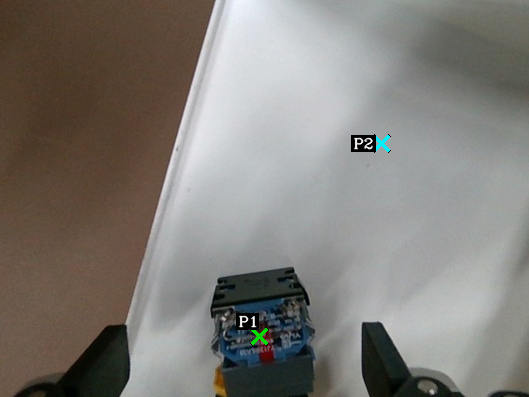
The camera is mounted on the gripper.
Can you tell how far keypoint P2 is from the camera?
roughly 17.4 centimeters
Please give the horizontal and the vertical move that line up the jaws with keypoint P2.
5.9 centimeters right / 7.7 centimeters up
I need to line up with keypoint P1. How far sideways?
0.6 centimeters right
